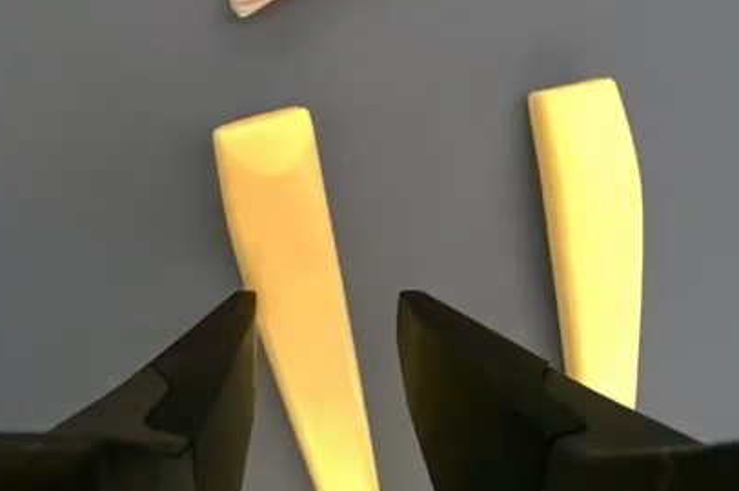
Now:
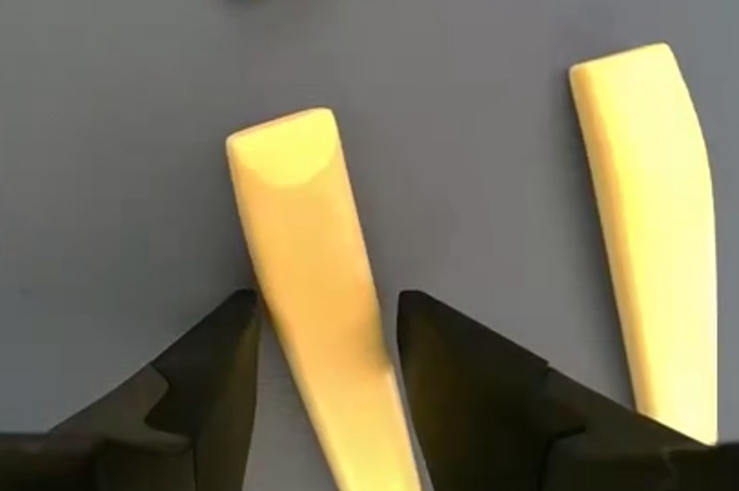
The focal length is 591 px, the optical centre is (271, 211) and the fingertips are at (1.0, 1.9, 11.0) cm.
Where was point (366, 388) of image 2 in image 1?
[334, 374]
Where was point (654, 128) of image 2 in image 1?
[596, 151]
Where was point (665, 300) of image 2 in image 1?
[596, 300]
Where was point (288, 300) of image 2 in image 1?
[266, 280]
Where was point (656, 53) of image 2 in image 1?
[603, 87]
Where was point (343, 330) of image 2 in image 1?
[313, 316]
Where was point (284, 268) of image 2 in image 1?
[264, 252]
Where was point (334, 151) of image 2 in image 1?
[309, 147]
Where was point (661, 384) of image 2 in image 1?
[591, 370]
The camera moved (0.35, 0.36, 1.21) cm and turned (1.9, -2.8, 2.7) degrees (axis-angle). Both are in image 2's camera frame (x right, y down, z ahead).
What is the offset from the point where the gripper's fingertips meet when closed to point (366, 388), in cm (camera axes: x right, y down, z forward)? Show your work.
In image 1: (334, 374)
Lens distortion: small
Corrected for the turn = (334, 374) rotated by (-1.9, 2.8, -2.7) degrees = (372, 393)
Disparity in x = 372 - 366 = 6 px, too small to triangulate
Depth ≈ 10.1 cm
Right of the camera = (x - centre x) * depth / focal length = (366 - 271) * 10.1 / 591 = 1.6 cm
Down from the camera = (y - centre y) * depth / focal length = (388 - 211) * 10.1 / 591 = 3.0 cm
Offset = (right, down, depth) - fingertips = (1.6, 3.0, 10.1) - (1.0, 1.9, 11.0) = (0.6, 1.1, -0.9) cm
Between the fingers? yes
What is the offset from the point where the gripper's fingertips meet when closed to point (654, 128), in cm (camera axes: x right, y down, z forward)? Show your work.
In image 1: (596, 151)
Lens distortion: small
Corrected for the turn = (596, 151) rotated by (-1.9, 2.8, -2.7) degrees = (631, 153)
Disparity in y = 153 - 128 = 25 px
Pixels from centre = 153 - 211 = -58 px
Depth = (focal length * move down - pixels from centre * move ahead) / disparity = (591 * 0.36 - (-58) * 1.21) / 25 = (212.76 - (-70.18)) / 25 = 282.94 / 25 = 11.3 cm
Right of the camera = (x - centre x) * depth / focal length = (654 - 271) * 11.3 / 591 = 7.3 cm
Down from the camera = (y - centre y) * depth / focal length = (128 - 211) * 11.3 / 591 = -1.6 cm
Offset = (right, down, depth) - fingertips = (7.3, -1.6, 11.3) - (1.0, 1.9, 11.0) = (6.3, -3.5, 0.3) cm
Between the fingers? no
